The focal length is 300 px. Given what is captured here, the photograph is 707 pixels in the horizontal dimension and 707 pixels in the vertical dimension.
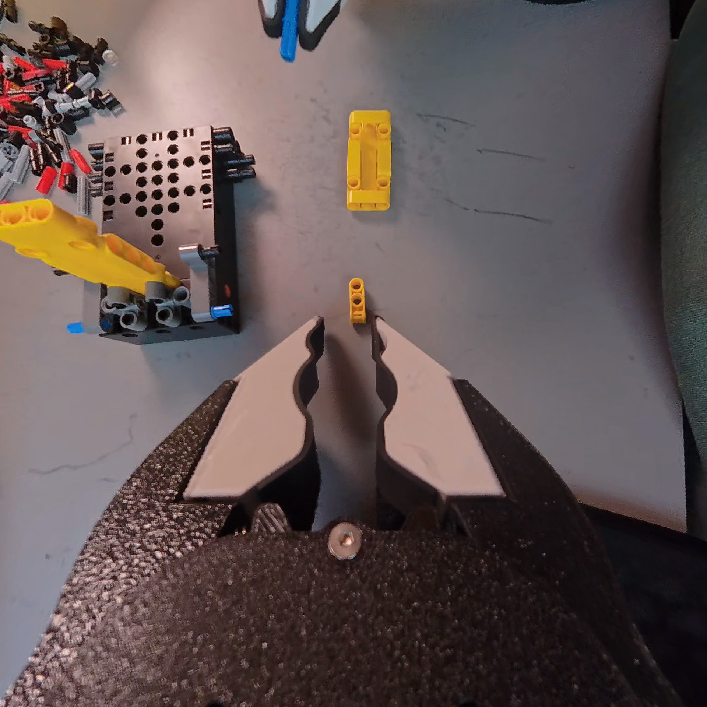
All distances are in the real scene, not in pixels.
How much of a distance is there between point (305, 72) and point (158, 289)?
165 millimetres

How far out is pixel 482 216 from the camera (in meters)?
0.164

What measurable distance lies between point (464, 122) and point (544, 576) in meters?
0.214

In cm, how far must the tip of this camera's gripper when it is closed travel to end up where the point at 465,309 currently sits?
6.0

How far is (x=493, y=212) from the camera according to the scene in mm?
164

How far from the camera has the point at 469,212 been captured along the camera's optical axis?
16.5 centimetres

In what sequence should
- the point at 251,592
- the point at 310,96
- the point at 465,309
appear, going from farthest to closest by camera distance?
the point at 310,96 > the point at 465,309 > the point at 251,592

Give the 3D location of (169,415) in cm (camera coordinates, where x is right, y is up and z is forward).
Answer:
(-9.6, -3.2, 15.5)

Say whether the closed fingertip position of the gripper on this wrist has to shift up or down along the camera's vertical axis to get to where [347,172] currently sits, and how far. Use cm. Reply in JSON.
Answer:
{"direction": "up", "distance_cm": 9.0}

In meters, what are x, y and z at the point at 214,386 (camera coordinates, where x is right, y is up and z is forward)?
(-0.073, -0.017, 0.157)

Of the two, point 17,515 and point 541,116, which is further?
point 541,116

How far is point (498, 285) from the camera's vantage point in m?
0.159

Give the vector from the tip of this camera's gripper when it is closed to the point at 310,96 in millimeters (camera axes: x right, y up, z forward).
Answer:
(-26, 140, 26)

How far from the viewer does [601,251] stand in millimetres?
159

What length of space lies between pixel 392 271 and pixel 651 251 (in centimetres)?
13.7

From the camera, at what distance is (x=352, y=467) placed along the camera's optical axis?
14.9cm

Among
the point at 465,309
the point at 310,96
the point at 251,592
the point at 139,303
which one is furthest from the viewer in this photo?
the point at 310,96

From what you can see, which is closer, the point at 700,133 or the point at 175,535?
the point at 175,535

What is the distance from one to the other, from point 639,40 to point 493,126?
4.04 inches

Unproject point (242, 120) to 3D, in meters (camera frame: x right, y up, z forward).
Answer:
(-0.067, 0.140, 0.178)

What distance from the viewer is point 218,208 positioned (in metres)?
0.148

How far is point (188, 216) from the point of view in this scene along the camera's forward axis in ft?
0.471

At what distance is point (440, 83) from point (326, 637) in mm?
248

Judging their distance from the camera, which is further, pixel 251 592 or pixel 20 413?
pixel 20 413

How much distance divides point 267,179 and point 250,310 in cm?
7.9

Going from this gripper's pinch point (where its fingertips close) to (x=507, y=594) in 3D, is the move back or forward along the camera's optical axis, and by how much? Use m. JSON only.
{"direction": "back", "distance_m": 0.107}

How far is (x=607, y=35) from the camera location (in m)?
0.176
